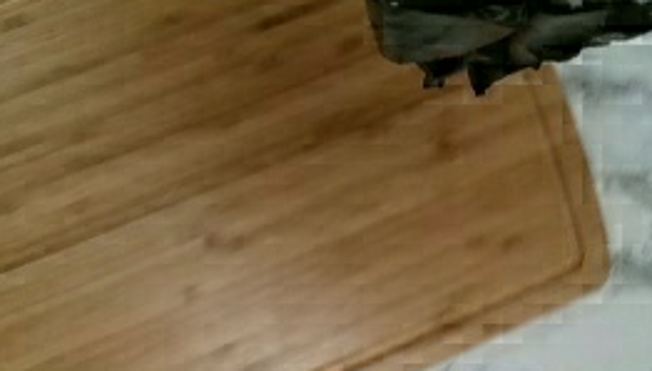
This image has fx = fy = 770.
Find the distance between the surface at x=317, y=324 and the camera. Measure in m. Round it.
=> The surface at x=317, y=324 sits about 0.42 m away.
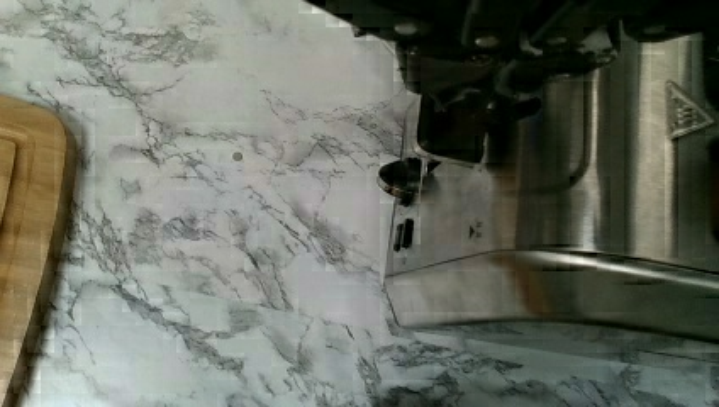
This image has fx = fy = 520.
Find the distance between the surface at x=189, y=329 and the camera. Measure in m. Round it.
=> The surface at x=189, y=329 sits about 0.30 m away.
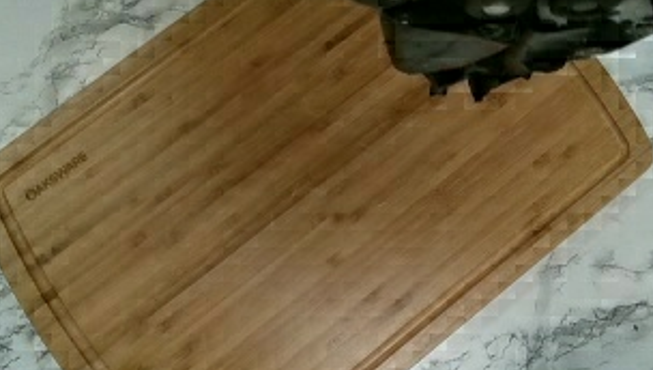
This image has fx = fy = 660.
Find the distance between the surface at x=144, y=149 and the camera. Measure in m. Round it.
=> The surface at x=144, y=149 sits about 0.47 m away.
